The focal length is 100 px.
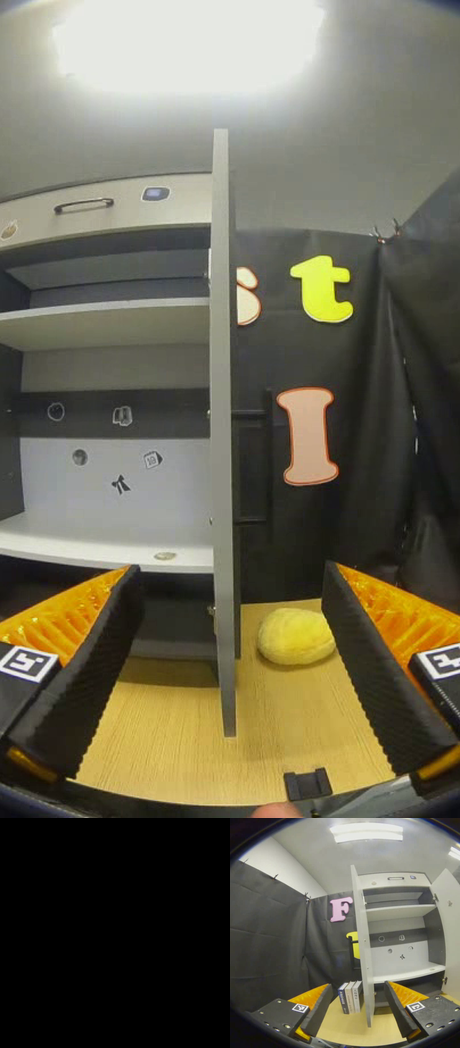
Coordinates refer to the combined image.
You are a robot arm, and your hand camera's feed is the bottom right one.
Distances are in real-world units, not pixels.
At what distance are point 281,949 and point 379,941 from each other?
1.018 meters

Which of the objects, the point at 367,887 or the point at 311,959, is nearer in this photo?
the point at 367,887

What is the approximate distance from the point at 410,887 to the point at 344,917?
29.57 inches

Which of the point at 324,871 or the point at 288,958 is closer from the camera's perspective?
the point at 288,958

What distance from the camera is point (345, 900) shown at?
3.653ft

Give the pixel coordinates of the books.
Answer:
(351, 997)

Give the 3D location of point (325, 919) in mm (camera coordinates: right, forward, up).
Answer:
(-230, 1143, 167)

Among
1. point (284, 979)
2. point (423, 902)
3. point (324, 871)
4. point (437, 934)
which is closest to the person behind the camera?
point (437, 934)

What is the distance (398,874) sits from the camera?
1.647 ft

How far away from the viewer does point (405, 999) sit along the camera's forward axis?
0.273 feet

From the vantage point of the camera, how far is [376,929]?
712mm

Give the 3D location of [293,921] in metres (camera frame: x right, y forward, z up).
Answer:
(-0.678, 1.208, 0.172)

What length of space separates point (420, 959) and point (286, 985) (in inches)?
54.79

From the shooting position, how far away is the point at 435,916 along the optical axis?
46.9cm

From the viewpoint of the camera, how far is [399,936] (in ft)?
2.193

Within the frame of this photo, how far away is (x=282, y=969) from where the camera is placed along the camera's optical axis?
91.9 centimetres

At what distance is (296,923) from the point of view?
1194 mm

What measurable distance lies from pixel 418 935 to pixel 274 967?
4.604ft
